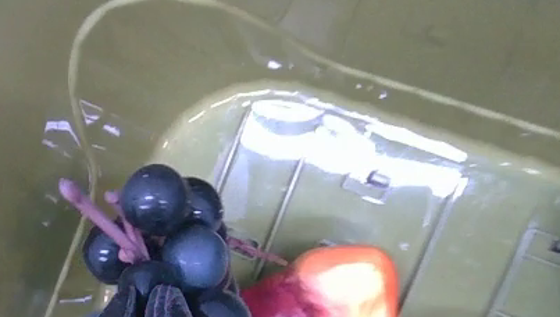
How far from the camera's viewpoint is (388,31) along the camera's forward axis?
0.194 metres

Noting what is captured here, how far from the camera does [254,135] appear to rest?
286mm

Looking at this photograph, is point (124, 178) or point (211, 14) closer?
point (211, 14)

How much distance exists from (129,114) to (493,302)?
17.0 centimetres

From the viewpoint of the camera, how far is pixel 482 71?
0.199 m

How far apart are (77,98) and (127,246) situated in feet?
0.273

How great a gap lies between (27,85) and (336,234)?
149mm

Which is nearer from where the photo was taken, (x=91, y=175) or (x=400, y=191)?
(x=91, y=175)

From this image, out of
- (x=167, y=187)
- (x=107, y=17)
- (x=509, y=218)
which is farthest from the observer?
(x=509, y=218)

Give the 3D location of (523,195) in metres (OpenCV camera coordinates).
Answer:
(0.097, 0.016, 0.265)

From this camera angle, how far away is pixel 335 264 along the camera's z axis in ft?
0.799

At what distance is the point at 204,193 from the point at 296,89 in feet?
0.390

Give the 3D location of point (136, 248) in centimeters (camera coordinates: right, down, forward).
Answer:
(-3.8, 2.4, 15.5)

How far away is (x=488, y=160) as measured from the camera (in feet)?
0.883

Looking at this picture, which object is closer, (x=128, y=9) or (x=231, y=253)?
(x=128, y=9)

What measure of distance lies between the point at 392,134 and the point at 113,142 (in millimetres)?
121

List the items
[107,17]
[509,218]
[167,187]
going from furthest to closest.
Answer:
[509,218]
[107,17]
[167,187]

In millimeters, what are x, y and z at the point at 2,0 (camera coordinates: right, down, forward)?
(-76, -44, 160)

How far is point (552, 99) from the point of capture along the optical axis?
0.201 metres

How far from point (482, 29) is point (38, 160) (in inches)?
5.86

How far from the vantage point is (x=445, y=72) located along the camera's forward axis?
21.2cm

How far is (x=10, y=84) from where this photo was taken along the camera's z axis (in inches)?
7.11

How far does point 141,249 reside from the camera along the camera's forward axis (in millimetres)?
156
